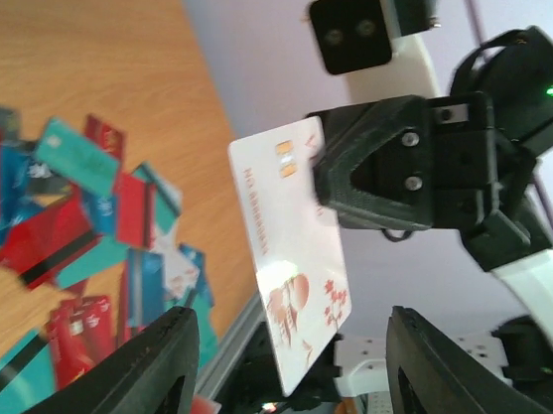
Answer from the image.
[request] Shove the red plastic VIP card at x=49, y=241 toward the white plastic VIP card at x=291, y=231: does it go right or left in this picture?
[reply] right
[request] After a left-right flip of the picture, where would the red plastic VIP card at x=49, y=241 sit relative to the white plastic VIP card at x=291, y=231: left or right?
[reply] right
